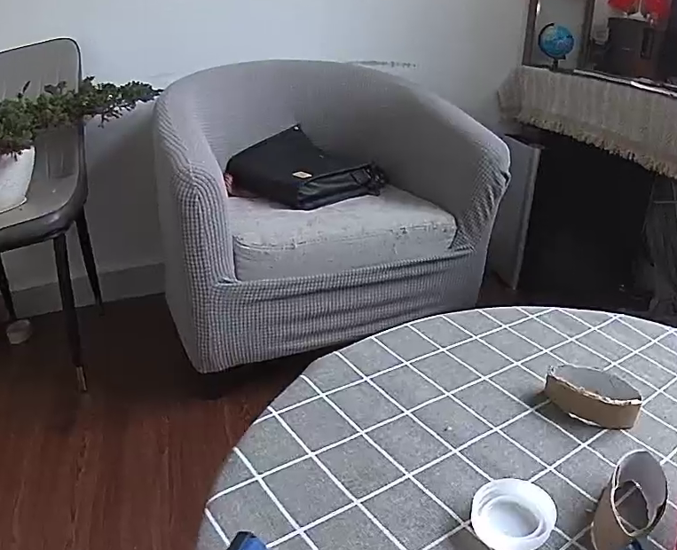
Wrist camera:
[request] How far is the white plastic lid located at (512, 514) from me, looking through this camera? A rough figure will do.
[reply] about 23 cm
[request] the grey armchair located at (319, 211) or the surface at (267, 42) nearer to camera
[reply] the grey armchair located at (319, 211)
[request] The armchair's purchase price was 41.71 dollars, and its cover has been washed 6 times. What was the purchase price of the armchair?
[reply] 41.71 dollars
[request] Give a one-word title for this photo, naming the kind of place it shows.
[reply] Lounge
[request] Are the camera and the surface at (572, 546) separated by more than 29 cm?
[reply] no
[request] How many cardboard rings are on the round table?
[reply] There are two cardboard rings on the table.
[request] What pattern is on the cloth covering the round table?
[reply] White grid lines on grey
